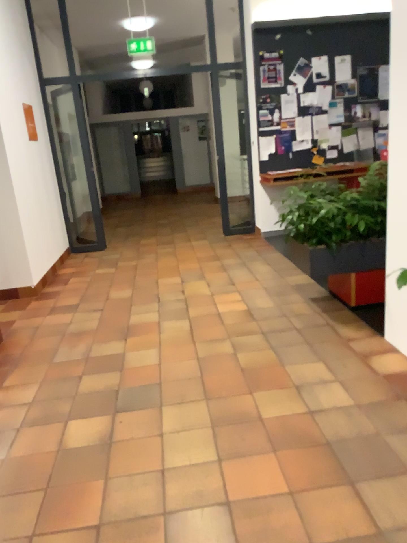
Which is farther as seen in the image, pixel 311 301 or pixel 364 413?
pixel 311 301

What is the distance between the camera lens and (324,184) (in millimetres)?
3666

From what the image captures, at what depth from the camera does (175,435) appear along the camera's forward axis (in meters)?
2.20

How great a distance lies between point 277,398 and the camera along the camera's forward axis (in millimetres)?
2398

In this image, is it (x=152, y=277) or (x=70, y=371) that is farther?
(x=152, y=277)

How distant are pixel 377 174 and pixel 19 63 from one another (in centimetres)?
389

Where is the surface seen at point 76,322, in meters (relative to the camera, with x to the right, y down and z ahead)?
(-1.08, 0.48, 3.77)

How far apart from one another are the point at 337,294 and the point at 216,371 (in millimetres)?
1407

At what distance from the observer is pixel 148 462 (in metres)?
2.02

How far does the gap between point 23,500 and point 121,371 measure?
3.53 feet

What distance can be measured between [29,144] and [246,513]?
172 inches

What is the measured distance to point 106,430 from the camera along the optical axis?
2.28 meters

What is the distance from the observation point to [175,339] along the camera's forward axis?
325 cm

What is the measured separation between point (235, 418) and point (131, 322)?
1.59 meters

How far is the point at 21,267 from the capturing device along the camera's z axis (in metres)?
4.53

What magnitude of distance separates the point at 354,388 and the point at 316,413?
0.33m

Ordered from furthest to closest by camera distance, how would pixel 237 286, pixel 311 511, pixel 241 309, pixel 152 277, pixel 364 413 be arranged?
1. pixel 152 277
2. pixel 237 286
3. pixel 241 309
4. pixel 364 413
5. pixel 311 511

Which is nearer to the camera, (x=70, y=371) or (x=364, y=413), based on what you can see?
(x=364, y=413)

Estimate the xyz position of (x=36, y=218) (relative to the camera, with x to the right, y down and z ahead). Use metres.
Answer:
(-1.83, -0.52, 4.87)

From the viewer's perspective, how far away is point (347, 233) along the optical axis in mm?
3252

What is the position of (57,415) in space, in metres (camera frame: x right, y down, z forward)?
(-0.80, 0.83, 2.45)

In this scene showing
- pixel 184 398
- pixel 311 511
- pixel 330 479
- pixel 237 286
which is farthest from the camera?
pixel 237 286

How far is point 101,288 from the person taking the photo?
460 centimetres
